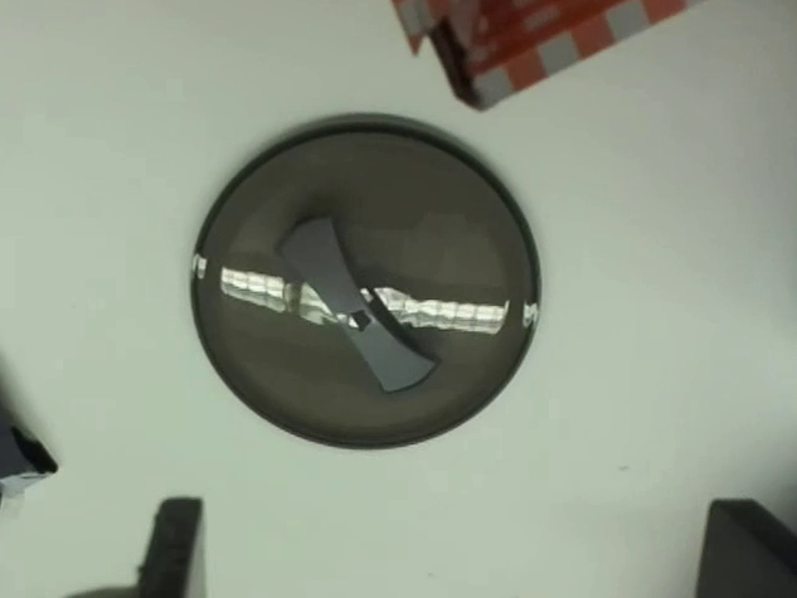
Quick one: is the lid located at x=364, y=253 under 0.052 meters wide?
No
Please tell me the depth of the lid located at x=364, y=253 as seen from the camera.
Approx. 0.293 meters
